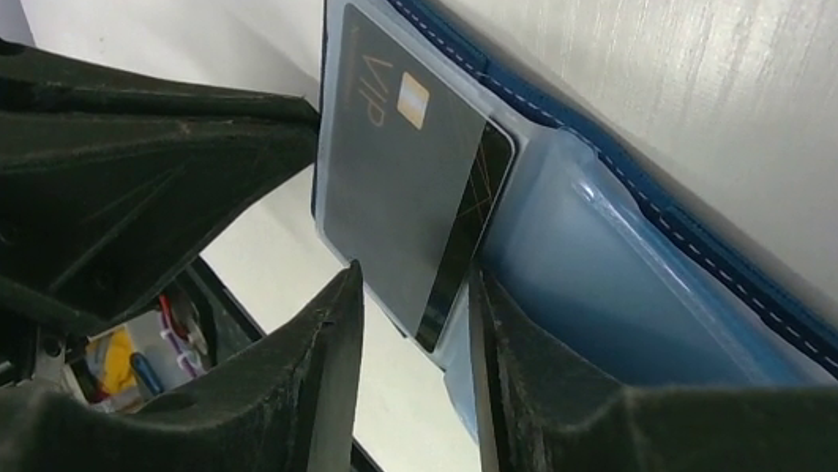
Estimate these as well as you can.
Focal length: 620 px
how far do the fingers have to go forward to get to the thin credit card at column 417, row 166 1.9 centimeters.
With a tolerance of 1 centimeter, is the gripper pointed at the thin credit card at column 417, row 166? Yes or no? no
